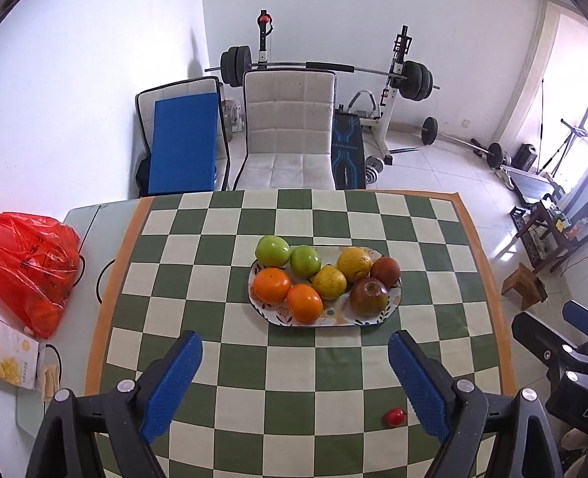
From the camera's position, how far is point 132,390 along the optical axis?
2.46 inches

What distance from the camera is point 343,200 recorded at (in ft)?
1.90

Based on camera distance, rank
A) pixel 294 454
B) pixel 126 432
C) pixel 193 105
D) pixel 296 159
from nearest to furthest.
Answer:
pixel 126 432
pixel 294 454
pixel 193 105
pixel 296 159

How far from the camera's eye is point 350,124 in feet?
5.81

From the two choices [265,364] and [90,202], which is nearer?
[265,364]

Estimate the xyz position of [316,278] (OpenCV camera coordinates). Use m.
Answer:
(0.035, 0.063, 0.403)

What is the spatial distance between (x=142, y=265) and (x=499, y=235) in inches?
84.83

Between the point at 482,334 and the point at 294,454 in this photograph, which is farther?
the point at 482,334

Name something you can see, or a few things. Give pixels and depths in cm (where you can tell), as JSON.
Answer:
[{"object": "red plastic bag", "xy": [27, 265]}, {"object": "oval patterned plate", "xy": [393, 306], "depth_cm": 40.2}, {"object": "lemon-like fruit", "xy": [354, 263], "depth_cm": 40.9}, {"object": "yellow pear", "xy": [330, 281], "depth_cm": 38.9}, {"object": "white chair", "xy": [286, 131], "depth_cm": 108.5}, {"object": "green-and-white checked cloth", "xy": [224, 311], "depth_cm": 41.8}]

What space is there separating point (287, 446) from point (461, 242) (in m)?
0.57

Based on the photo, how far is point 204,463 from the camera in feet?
0.86

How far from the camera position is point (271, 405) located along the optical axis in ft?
1.08

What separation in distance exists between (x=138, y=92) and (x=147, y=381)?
1272 millimetres

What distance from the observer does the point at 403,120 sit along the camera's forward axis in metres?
2.12

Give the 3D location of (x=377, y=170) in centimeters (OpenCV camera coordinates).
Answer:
(58.7, -49.0, 170.4)

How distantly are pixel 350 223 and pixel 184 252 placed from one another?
0.35m

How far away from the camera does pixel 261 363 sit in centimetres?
36.8

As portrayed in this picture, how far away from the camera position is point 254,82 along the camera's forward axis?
0.91 meters
